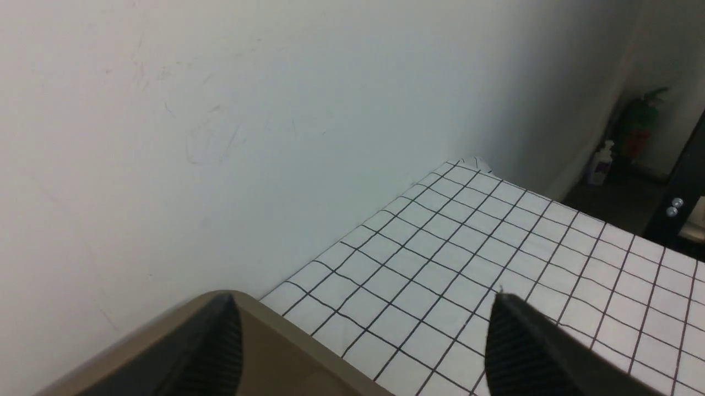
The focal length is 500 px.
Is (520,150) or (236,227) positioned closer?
(236,227)

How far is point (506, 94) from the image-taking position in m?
0.94

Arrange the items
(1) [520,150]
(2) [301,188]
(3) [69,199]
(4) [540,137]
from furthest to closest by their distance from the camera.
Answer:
1. (4) [540,137]
2. (1) [520,150]
3. (2) [301,188]
4. (3) [69,199]

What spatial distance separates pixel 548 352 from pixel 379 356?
18.43 inches

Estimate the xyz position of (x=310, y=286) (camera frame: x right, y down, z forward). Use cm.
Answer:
(-5.3, 9.8, 59.2)

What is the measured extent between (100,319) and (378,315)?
11.50 inches

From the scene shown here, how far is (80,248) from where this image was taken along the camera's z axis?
346 millimetres

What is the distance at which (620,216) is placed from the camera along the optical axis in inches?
82.75

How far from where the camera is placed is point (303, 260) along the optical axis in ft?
1.99

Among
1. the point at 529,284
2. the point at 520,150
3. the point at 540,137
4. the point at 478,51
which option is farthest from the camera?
the point at 540,137

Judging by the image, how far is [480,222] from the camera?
0.74m

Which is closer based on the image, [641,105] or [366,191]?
[366,191]

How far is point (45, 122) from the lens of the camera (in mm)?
291

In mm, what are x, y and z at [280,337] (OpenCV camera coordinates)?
(-60, 109, 403)

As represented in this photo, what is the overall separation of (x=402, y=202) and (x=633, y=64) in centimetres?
161.2

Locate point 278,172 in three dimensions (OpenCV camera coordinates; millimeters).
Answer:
(-76, -31, 492)

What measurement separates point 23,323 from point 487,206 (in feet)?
2.05

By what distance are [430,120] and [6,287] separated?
0.56 meters

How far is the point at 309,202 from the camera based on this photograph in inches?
22.05

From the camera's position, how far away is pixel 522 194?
818 mm

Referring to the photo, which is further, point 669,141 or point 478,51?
point 669,141

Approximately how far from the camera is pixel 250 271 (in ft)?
1.73

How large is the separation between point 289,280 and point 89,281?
261 mm
